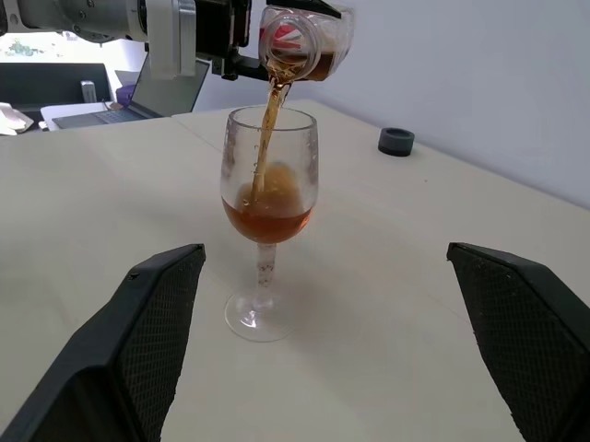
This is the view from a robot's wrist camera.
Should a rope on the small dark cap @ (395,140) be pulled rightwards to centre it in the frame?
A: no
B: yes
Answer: A
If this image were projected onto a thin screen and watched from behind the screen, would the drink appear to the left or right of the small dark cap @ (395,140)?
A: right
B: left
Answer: A
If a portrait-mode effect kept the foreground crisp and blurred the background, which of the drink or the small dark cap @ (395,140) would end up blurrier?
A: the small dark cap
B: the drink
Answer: A
